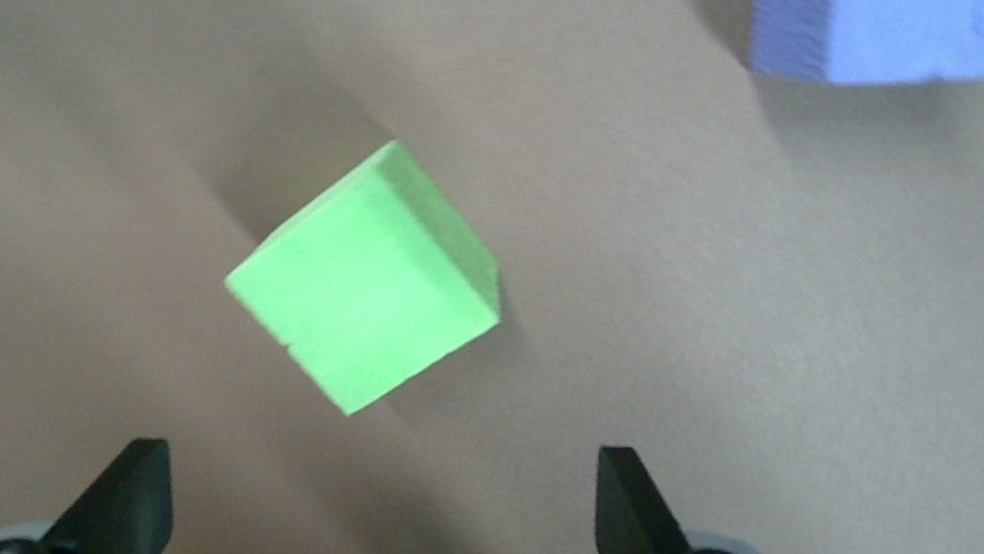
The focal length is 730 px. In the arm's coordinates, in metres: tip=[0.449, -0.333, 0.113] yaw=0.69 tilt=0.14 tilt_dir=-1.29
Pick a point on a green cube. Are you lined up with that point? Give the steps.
Green cube: at (376, 279)
Going straight down, the gripper lands at: (408, 364)
Error right in the picture ≈ -0.009 m
Error up in the picture ≈ 0.027 m
Picture right, in the arm's axes = (cos(yaw), sin(yaw)) = (cos(0.69), sin(0.69)) = (0.771, 0.637)
Picture up, in the arm's axes = (-sin(yaw), cos(yaw)) = (-0.637, 0.771)
Move = error right · picture right + error up · picture up = -0.009 · (0.771, 0.637) + 0.027 · (-0.637, 0.771) = (-0.024, 0.015) m
Target = tip + move = (0.449, -0.333) + (-0.024, 0.015) = (0.425, -0.318) m
Length of the move = √((-0.024)² + 0.015²) = 0.028 m
Lined up (within 0.02 m)? 0.028 ≥ 0.02, so no
